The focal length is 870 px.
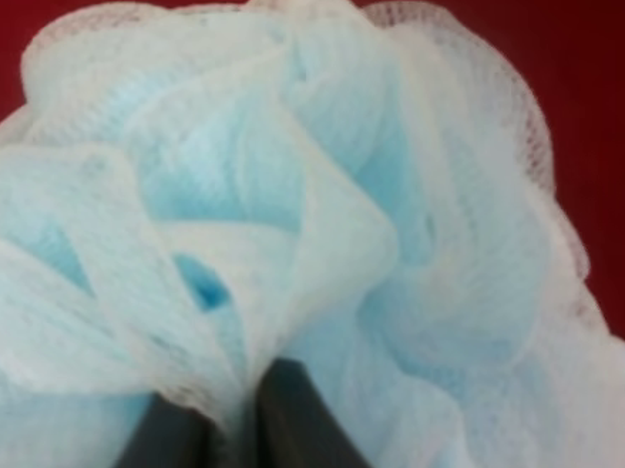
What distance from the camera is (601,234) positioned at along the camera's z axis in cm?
36.3

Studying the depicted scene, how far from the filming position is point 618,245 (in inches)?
14.17

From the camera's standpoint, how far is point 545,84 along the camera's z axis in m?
0.393

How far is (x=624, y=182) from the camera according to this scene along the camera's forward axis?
1.214 feet

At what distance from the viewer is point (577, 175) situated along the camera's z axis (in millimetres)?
374

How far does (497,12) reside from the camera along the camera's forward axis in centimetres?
41.2

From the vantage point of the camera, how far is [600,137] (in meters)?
0.380

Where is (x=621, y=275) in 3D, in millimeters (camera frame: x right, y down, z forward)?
(125, 17, 355)

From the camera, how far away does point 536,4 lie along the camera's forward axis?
41.1 cm

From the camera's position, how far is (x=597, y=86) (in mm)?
390
